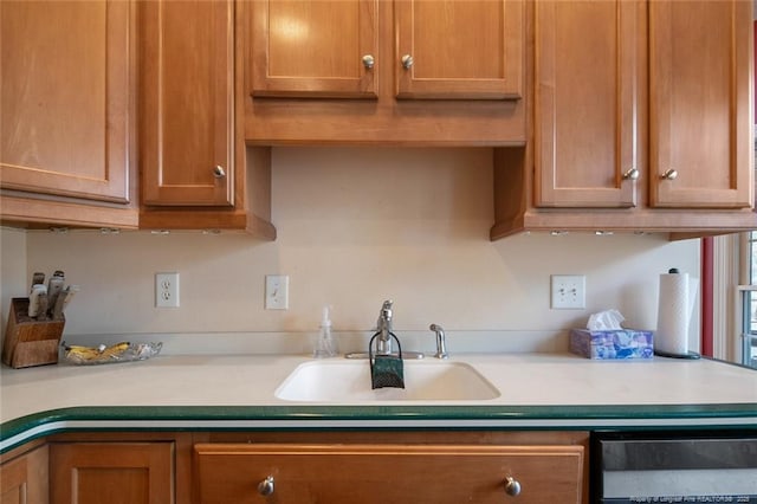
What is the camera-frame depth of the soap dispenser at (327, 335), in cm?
135.8
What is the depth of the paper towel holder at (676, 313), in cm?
132.2
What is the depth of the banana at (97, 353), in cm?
122.3
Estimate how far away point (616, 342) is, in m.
1.290
